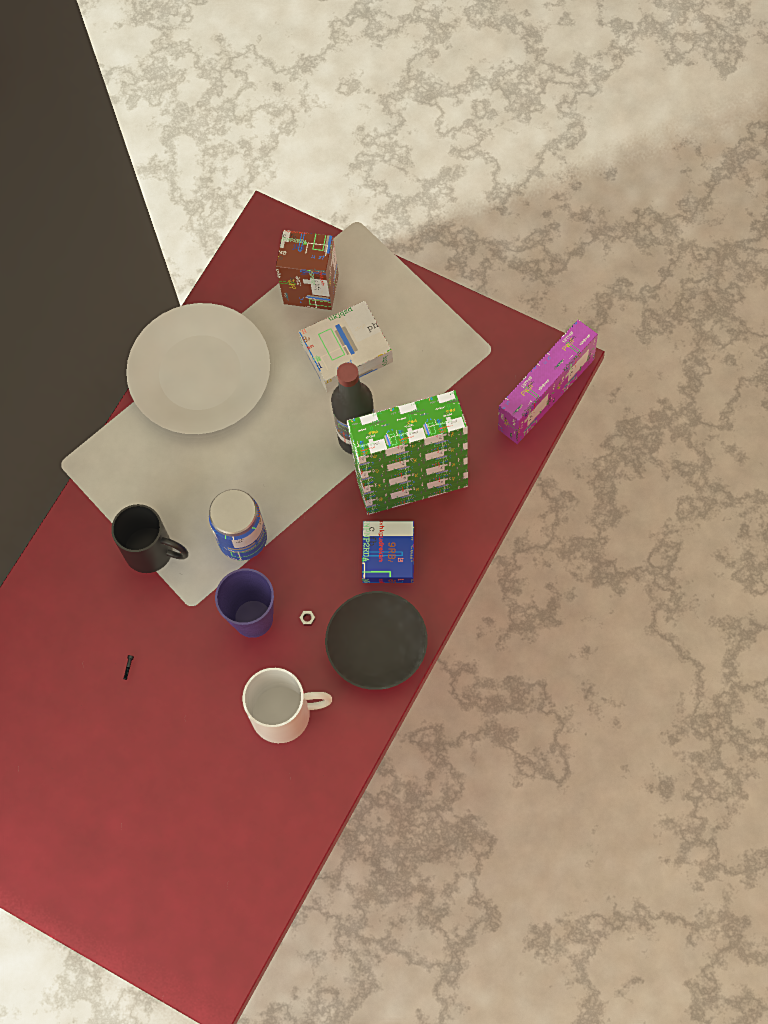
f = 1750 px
<question>How far does the bowl at column 376, row 640 sit from the jar at column 237, row 524 in metres? Leave out the unit.</question>
<answer>0.26</answer>
<question>Camera distance of the bowl at column 376, row 640 in metres? Leave out the unit.</question>
<answer>2.52</answer>
<question>I'd like to know the distance between the spot at pixel column 160, row 379 and the cup at column 246, row 601. Give it in metres. Leave out the unit.</question>
<answer>0.39</answer>
<question>between the spot at pixel column 631, row 219 and the jar at column 237, row 524 which is further from camera</question>
<answer>spot at pixel column 631, row 219</answer>
<question>Using depth, how far is the spot at pixel column 399, row 582 from the bottle at column 349, row 402 in metres? Leave out the unit.</question>
<answer>0.28</answer>
<question>Camera distance of the cup at column 246, row 601 in metres? Leave out the unit.</question>
<answer>2.55</answer>
<question>please estimate depth for the bottle at column 349, row 402
Give it in metres. Leave out the unit.</question>
<answer>2.47</answer>
<question>Can you tell how much farther the camera is from the spot at pixel column 689, row 203 than from the spot at pixel column 331, row 461 in metres? Leave out the unit.</question>
<answer>0.95</answer>
